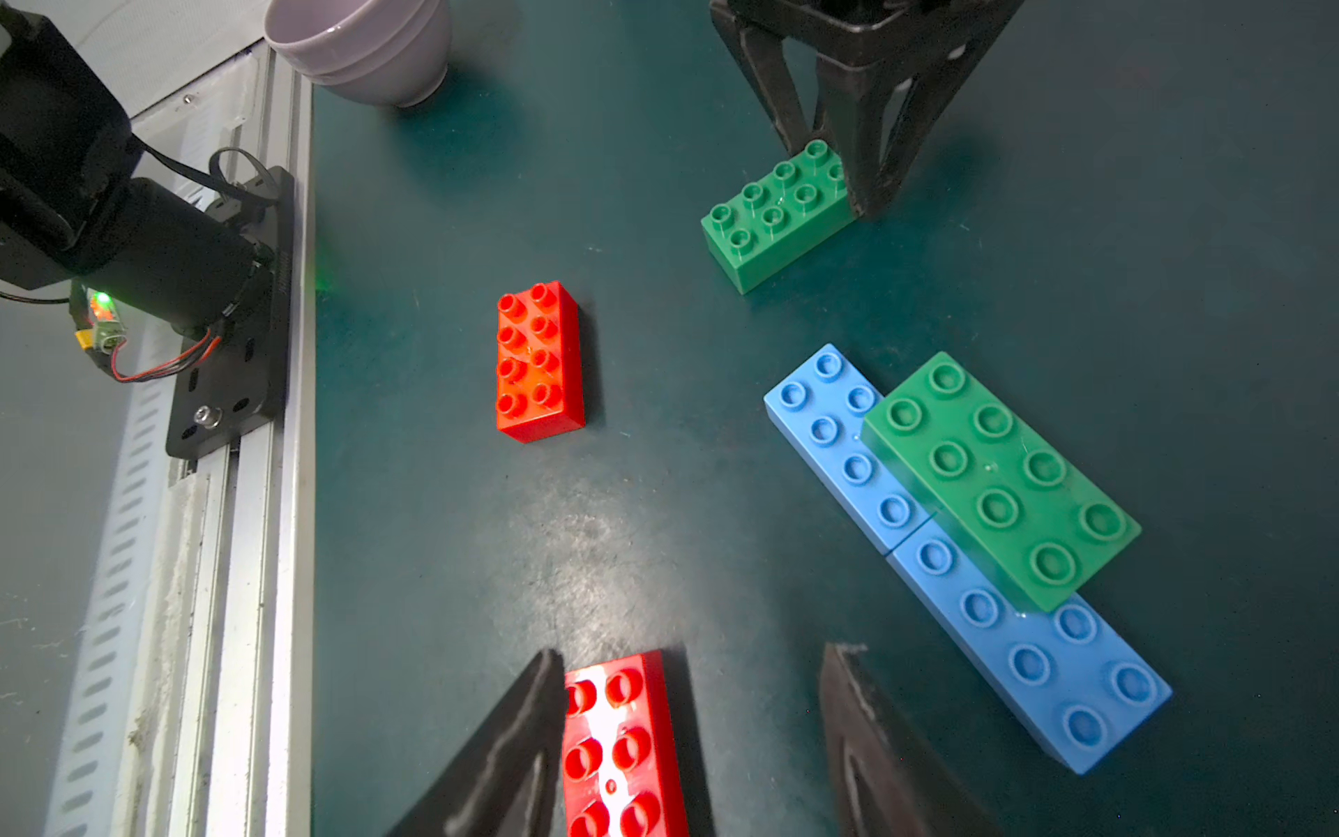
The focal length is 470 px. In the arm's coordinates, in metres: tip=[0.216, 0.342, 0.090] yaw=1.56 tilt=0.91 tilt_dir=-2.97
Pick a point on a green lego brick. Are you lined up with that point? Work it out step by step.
Green lego brick: pixel (1039, 527)
Going straight down, the gripper lands at: (727, 666)
Error right in the picture: about 0.090 m
Error up in the picture: about 0.034 m
Picture right, in the arm's axes = (cos(yaw), sin(yaw)) = (cos(1.56), sin(1.56)) = (0.011, 1.000)
Picture up, in the arm's axes = (-sin(yaw), cos(yaw)) = (-1.000, 0.011)
Move = error right * picture right + error up * picture up = 0.090 * (0.011, 1.000) + 0.034 * (-1.000, 0.011) = (-0.033, 0.090) m
Target = tip + move = (0.216, 0.342) + (-0.033, 0.090) = (0.183, 0.432) m
Length of the move = sqrt((-0.033)^2 + 0.090^2) = 0.096 m
Lined up (within 0.02 m)? 0.096 >= 0.02, so no
